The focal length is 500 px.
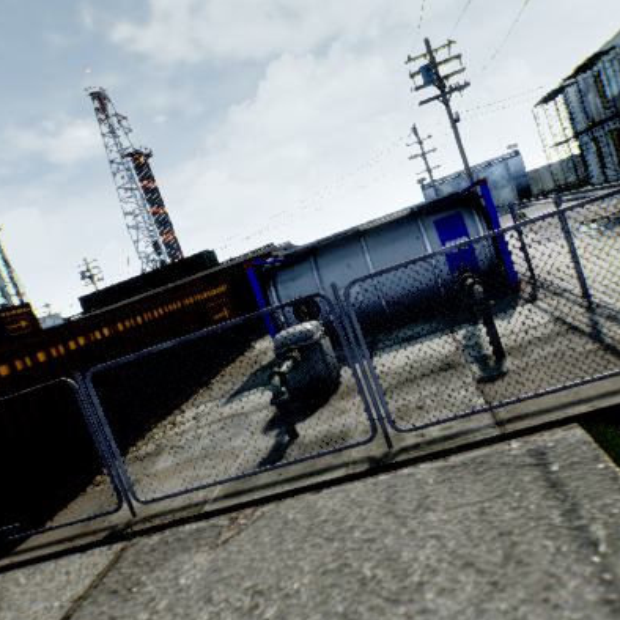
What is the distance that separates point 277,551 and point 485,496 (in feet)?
5.50

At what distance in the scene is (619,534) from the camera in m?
2.92

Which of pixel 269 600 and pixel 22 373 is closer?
pixel 269 600

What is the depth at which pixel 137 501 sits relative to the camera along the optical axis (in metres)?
7.13

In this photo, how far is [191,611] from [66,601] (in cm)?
153

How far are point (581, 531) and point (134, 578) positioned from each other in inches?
142

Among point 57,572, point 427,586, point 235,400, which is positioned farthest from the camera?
point 235,400

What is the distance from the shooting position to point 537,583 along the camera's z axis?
2793 mm

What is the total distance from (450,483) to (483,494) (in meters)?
0.35

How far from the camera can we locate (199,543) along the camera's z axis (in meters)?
4.65

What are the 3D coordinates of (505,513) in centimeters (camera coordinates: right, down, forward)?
(135, 140, 347)

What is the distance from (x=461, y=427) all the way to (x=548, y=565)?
3.39 meters

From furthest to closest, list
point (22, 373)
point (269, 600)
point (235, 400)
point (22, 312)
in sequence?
point (22, 312) > point (235, 400) > point (22, 373) > point (269, 600)

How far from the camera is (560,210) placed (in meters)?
5.57

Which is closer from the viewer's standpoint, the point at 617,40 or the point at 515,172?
the point at 617,40

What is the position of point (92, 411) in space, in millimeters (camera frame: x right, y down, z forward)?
(-2985, 1390, 7011)

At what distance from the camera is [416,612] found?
290 centimetres

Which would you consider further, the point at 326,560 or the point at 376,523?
the point at 376,523

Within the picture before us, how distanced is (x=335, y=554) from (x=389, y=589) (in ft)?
2.09

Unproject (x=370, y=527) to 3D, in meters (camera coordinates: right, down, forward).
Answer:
(0.47, 1.67, 3.90)

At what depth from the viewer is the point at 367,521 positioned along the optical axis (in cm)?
400

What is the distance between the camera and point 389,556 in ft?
11.4

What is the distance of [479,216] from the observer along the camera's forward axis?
42.9ft
